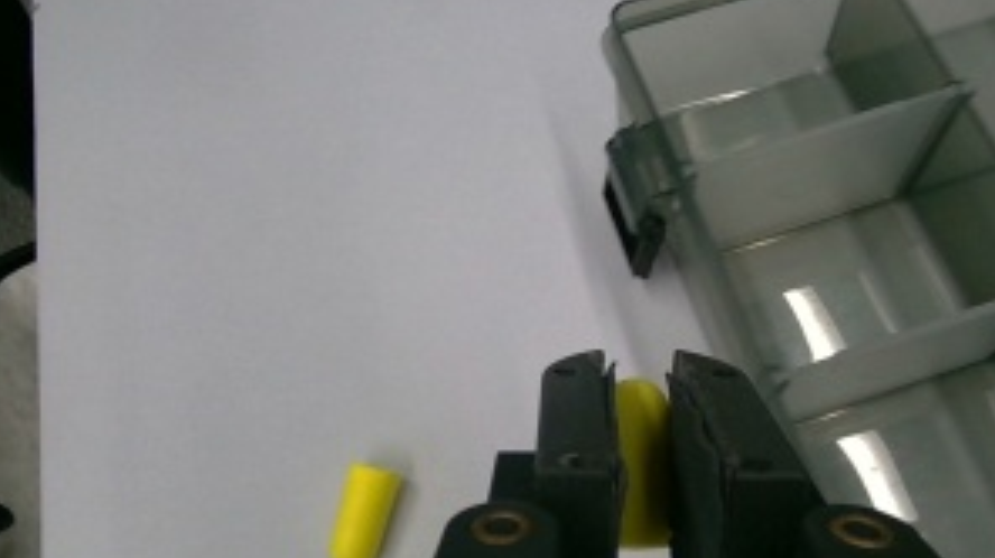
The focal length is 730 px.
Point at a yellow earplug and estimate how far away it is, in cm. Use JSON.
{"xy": [643, 458], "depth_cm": 9.0}
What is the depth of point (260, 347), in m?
0.196
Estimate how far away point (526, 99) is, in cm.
21.8
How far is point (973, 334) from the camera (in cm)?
14.8
